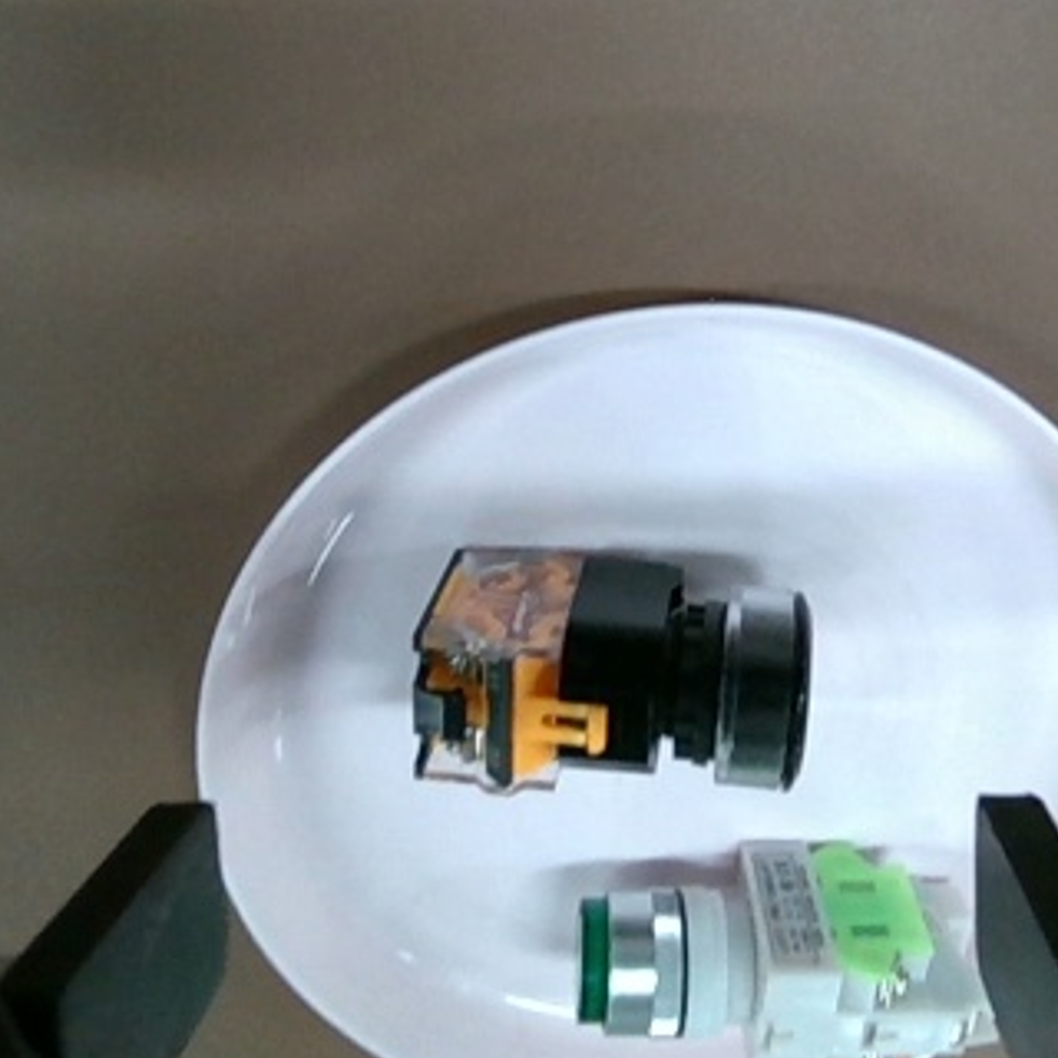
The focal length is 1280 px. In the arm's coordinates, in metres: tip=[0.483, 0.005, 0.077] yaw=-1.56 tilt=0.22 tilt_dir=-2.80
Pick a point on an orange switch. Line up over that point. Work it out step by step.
Orange switch: at (610, 672)
Spot straight below the gripper: (589, 610)
Offset right in the picture ≈ 0.003 m
Offset up in the picture ≈ -0.008 m
Picture right, in the arm's axes = (cos(yaw), sin(yaw)) = (cos(-1.56), sin(-1.56)) = (0.011, -1.000)
Picture up, in the arm's axes = (-sin(yaw), cos(yaw)) = (1.000, 0.011)
Move = offset right × picture right + offset up × picture up = 0.003 × (0.011, -1.000) + (-0.008) × (1.000, 0.011) = (-0.008, -0.003) m
Target = tip + move = (0.483, 0.005) + (-0.008, -0.003) = (0.475, 0.002) m
Length of the move = √((-0.008)² + (-0.003)²) = 0.009 m
Lined up already (within 0.02 m)? 0.009 < 0.02, so yes
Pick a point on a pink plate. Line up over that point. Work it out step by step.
Pink plate: at (940, 547)
Spot straight below the gripper: (589, 610)
Offset right in the picture ≈ 0.068 m
Offset up in the picture ≈ -0.006 m, ignoring height (the point only appears above the landing spot because of the viewpoint)
Picture right, in the arm's axes = (cos(yaw), sin(yaw)) = (cos(-1.56), sin(-1.56)) = (0.011, -1.000)
Picture up, in the arm's axes = (-sin(yaw), cos(yaw)) = (1.000, 0.011)
Move = offset right × picture right + offset up × picture up = 0.068 × (0.011, -1.000) + (-0.006) × (1.000, 0.011) = (-0.005, -0.068) m
Target = tip + move = (0.483, 0.005) + (-0.005, -0.068) = (0.478, -0.063) m
Length of the move = √((-0.005)² + (-0.068)²) = 0.068 m
Lined up already (within 0.02 m)? 0.068 ≥ 0.02, so no
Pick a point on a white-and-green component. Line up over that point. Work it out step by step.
White-and-green component: at (791, 963)
Spot straight below the gripper: (589, 610)
Offset right in the picture ≈ 0.036 m
Offset up in the picture ≈ -0.079 m
Picture right, in the arm's axes = (cos(yaw), sin(yaw)) = (cos(-1.56), sin(-1.56)) = (0.011, -1.000)
Picture up, in the arm's axes = (-sin(yaw), cos(yaw)) = (1.000, 0.011)
Move = offset right × picture right + offset up × picture up = 0.036 × (0.011, -1.000) + (-0.079) × (1.000, 0.011) = (-0.079, -0.037) m
Target = tip + move = (0.483, 0.005) + (-0.079, -0.037) = (0.404, -0.032) m
Length of the move = √((-0.079)² + (-0.037)²) = 0.087 m
Lined up already (within 0.02 m)? 0.087 ≥ 0.02, so no
